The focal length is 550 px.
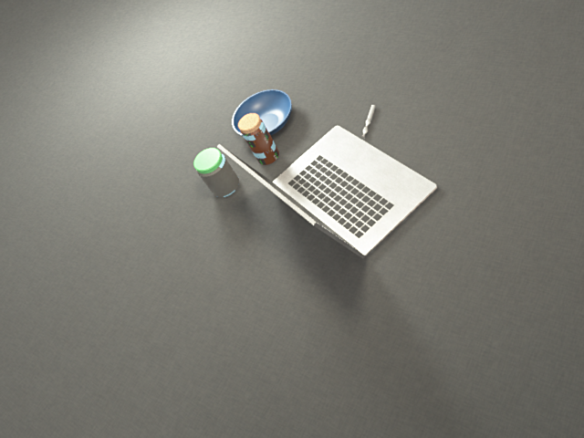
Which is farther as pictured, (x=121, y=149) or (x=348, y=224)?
(x=121, y=149)

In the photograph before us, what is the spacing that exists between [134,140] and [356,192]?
0.791 m

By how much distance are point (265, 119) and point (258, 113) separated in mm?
39

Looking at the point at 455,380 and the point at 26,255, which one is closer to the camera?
the point at 455,380

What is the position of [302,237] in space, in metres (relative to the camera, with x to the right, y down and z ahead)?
(0.024, 0.043, 1.258)

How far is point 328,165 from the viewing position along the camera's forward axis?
134.0cm

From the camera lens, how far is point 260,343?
113.8 cm

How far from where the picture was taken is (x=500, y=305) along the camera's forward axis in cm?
101.2

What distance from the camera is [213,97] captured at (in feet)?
5.529

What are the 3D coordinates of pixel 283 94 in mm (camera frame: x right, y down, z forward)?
(-24, -346, 1513)

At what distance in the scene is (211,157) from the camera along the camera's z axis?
135.1cm

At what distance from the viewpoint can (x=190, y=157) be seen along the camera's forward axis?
5.113 feet

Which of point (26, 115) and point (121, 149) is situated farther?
point (26, 115)

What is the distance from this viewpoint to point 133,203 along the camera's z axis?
5.011ft

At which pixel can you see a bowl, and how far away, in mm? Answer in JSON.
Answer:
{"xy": [267, 109], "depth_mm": 1552}

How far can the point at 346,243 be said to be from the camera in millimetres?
1091

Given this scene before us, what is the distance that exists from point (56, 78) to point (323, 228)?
1557mm

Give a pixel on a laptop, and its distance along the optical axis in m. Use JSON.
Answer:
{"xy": [349, 190], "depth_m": 1.274}

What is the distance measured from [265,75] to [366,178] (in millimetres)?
570

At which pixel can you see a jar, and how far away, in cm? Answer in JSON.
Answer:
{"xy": [216, 172], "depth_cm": 134.4}
